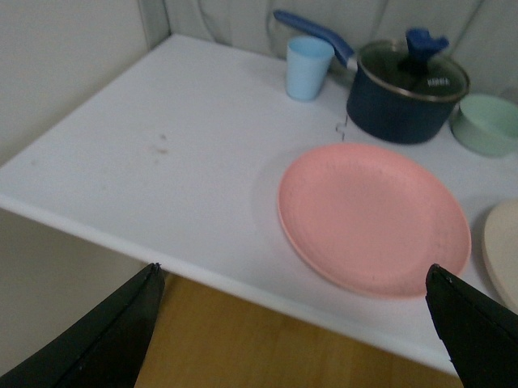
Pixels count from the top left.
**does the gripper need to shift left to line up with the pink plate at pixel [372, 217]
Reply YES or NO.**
NO

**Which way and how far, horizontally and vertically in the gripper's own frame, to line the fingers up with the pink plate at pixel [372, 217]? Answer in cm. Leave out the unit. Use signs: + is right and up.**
13.5, -15.5

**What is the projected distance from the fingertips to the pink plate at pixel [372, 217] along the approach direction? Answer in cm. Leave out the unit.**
26.4

